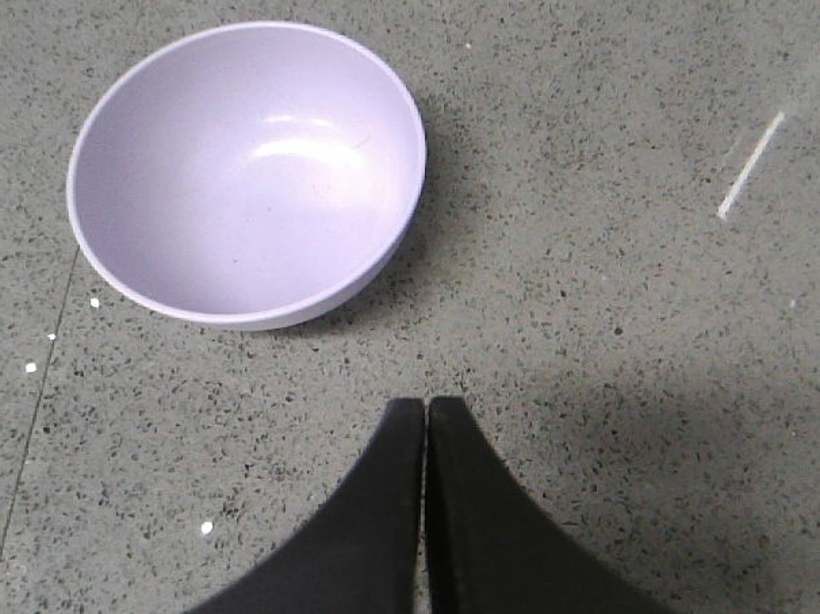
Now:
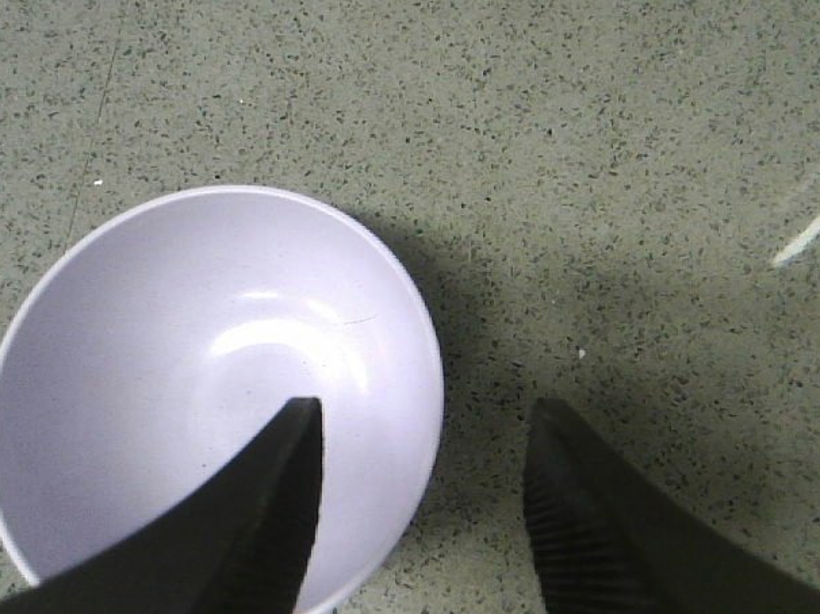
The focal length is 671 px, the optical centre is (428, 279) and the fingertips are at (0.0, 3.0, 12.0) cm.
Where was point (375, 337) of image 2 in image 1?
[378, 158]
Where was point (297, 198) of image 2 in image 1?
[327, 29]
